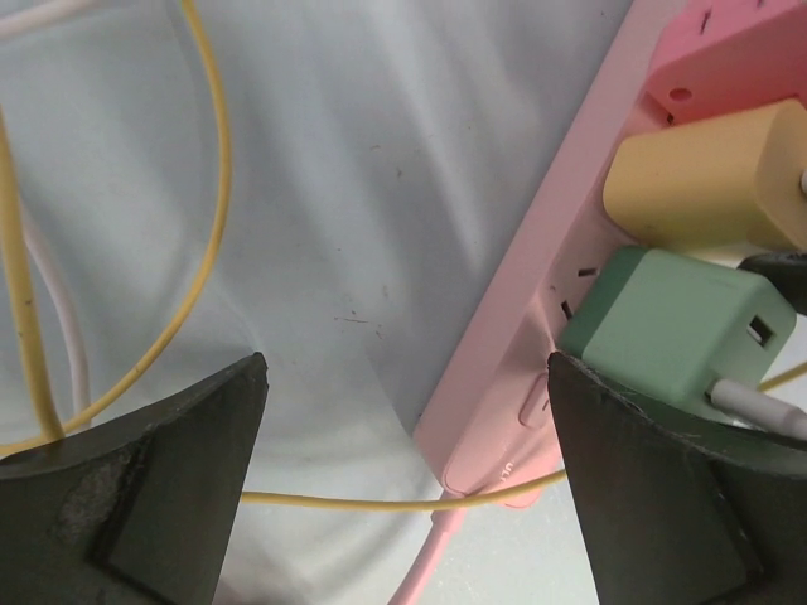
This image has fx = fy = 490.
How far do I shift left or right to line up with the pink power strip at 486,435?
Right by 0.028 m
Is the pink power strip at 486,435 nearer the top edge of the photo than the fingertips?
No
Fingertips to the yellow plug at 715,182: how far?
0.096 m
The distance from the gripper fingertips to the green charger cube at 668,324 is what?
0.076 m
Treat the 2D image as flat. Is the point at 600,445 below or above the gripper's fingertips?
Below
